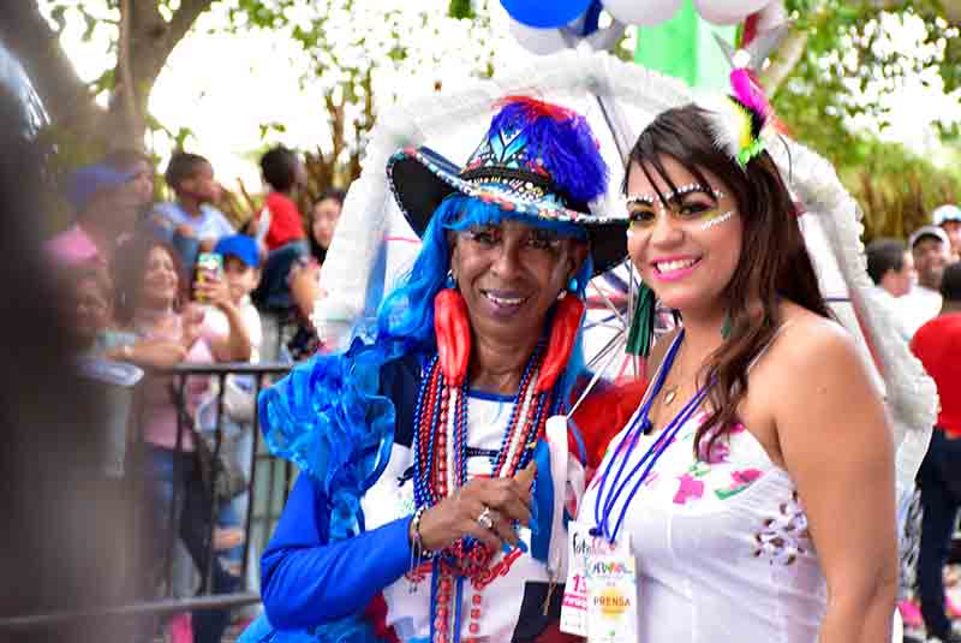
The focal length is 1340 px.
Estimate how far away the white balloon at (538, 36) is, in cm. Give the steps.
Edge pixels: (510, 32), (568, 43)
Real size ≈ 23.1 cm
Size in pixels = sqrt((568 - 510)^2 + (43 - 32)^2) = 59 px
Distance from the camera = focal length * real size / size in pixels = 1340 * 23.1 / 59 = 524.6 cm
